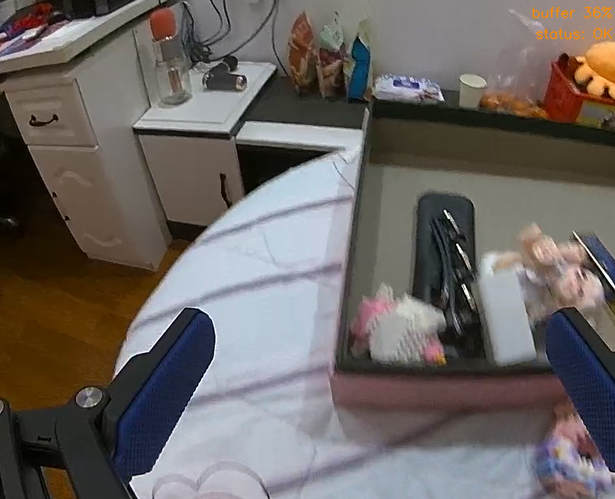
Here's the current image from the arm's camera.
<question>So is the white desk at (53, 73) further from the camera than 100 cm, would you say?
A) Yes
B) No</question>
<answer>B</answer>
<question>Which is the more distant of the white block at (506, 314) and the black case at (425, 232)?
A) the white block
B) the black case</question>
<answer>B</answer>
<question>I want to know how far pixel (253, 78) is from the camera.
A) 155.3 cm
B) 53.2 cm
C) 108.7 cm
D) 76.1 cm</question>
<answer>C</answer>
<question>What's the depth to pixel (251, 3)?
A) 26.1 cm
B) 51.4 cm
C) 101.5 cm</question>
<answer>C</answer>
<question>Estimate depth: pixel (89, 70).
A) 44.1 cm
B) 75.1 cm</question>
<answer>B</answer>
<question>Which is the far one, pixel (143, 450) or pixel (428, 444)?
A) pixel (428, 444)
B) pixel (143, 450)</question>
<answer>A</answer>
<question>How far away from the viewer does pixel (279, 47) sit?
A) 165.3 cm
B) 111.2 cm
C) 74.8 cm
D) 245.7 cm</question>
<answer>B</answer>
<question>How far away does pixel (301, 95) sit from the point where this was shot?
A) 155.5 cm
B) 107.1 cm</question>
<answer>B</answer>
